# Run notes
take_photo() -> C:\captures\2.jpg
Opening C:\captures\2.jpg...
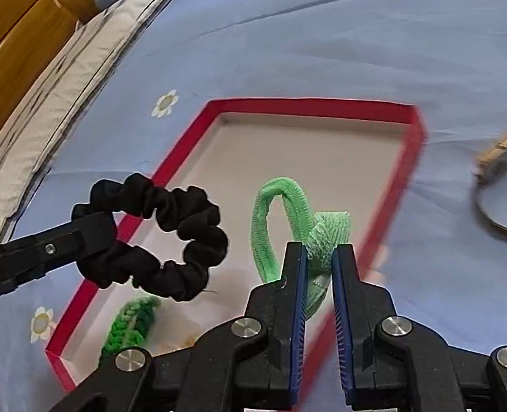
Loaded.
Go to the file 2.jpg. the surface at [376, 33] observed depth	307 millimetres
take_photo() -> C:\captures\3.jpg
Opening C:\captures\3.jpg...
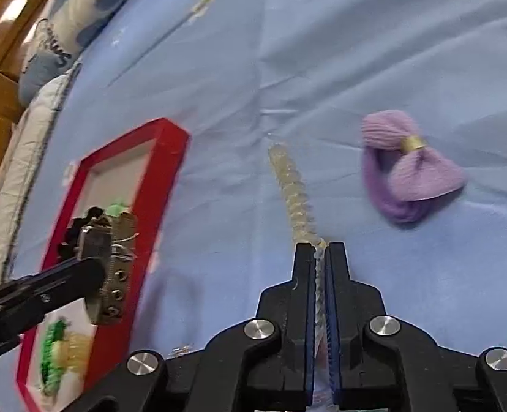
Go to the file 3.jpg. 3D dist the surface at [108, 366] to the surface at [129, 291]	57 millimetres
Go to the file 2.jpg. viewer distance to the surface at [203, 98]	413 millimetres
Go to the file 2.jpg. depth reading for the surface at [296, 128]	300 millimetres
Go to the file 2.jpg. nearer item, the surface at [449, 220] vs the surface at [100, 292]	the surface at [449, 220]
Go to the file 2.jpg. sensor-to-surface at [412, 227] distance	202 millimetres
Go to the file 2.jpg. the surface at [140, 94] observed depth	524 millimetres
